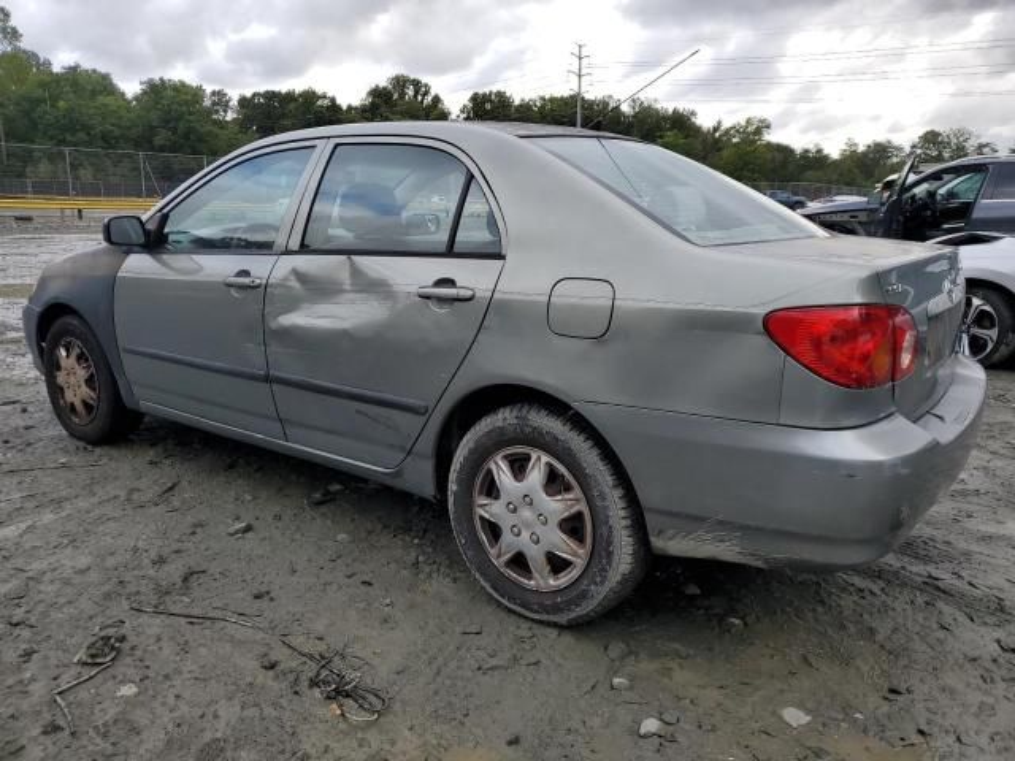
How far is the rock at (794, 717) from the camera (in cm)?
223.6
